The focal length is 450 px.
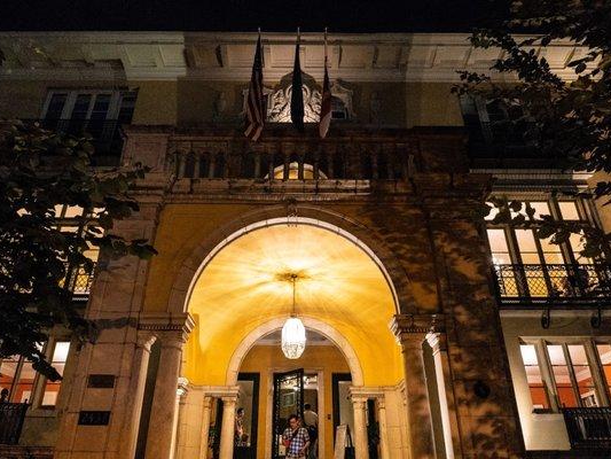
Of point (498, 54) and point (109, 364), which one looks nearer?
point (109, 364)

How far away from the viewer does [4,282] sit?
17.9 ft

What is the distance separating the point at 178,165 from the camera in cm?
1147

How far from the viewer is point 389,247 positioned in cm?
1039

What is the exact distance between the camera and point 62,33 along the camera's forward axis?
592 inches

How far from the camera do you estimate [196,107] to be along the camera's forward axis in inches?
590

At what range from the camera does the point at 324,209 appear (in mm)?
10758

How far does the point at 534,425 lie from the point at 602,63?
26.6ft

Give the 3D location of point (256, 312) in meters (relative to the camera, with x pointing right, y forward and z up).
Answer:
(-1.69, 15.42, -2.84)

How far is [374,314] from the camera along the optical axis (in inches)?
569

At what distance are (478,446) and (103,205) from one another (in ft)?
25.3

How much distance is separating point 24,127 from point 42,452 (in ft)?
21.0

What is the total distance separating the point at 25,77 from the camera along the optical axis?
615 inches

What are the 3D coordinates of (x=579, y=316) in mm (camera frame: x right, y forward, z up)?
(6892, 11457, -2178)

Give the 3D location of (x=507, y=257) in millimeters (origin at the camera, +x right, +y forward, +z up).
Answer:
(5606, 12627, -781)

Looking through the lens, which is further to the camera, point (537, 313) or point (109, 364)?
point (537, 313)

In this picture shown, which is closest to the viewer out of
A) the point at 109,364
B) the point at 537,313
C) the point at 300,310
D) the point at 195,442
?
the point at 109,364

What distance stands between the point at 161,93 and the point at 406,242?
10010 millimetres

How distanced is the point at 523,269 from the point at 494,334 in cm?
340

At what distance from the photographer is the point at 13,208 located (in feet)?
18.0

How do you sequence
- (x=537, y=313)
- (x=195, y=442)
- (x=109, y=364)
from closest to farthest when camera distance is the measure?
(x=109, y=364), (x=537, y=313), (x=195, y=442)

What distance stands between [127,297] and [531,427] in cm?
958
